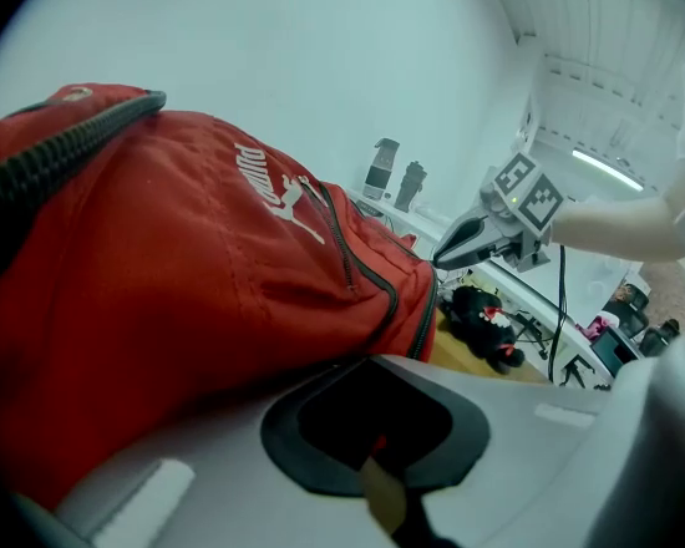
point x=343, y=103 distance from lens = 549 mm.
est. distance point x=350, y=148 to point x=343, y=103 = 179 mm.
point x=350, y=148 observed depth = 681 mm.
camera depth of point x=297, y=103 = 484 mm.
distance between point x=341, y=148 and point x=427, y=133 = 560 mm.
depth of point x=341, y=148 = 664 mm.
point x=510, y=260 distance from lens = 209 mm.
